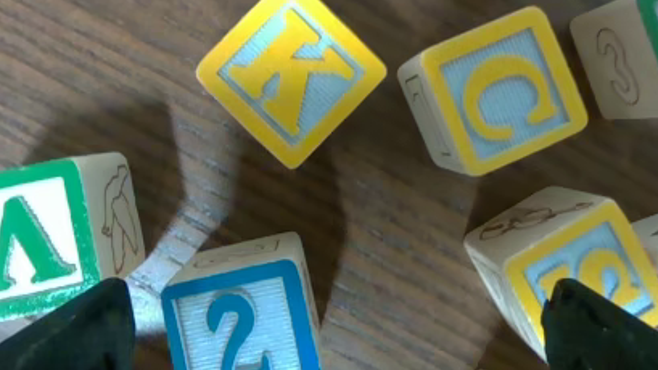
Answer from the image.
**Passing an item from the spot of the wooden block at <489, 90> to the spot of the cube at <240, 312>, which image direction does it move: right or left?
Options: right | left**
left

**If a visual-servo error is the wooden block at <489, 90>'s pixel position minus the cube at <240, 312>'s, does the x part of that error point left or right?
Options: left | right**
right

